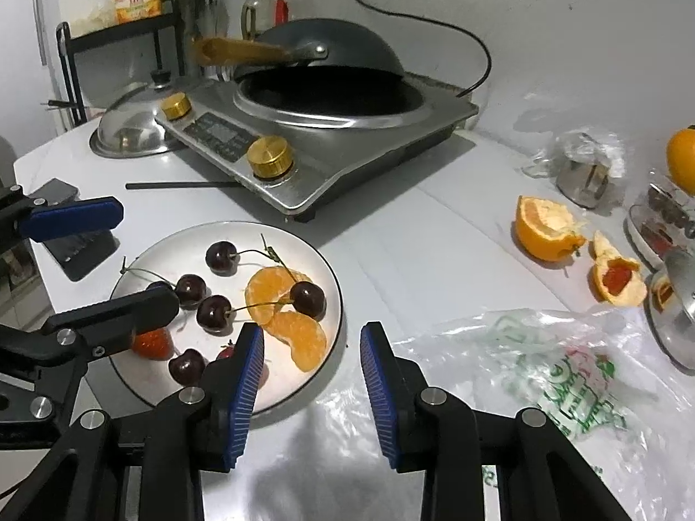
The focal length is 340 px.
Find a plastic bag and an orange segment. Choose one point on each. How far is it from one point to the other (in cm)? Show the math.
Plastic bag: pixel (581, 375), depth ~ 20.6 cm
Orange segment: pixel (299, 330), depth ~ 23.2 cm
Difference in the image plane ~ 24.5 cm
Depth difference = 23.2 - 20.6 = 2.6 cm
Total distance = sqrt(difference in the image plane**2 + depth difference**2) = sqrt(24.5**2 + 2.6**2) = 24.6 cm
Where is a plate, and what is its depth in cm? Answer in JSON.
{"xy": [176, 255], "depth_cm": 29.3}
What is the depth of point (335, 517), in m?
0.156
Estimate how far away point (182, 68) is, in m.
0.940
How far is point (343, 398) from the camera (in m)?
0.220
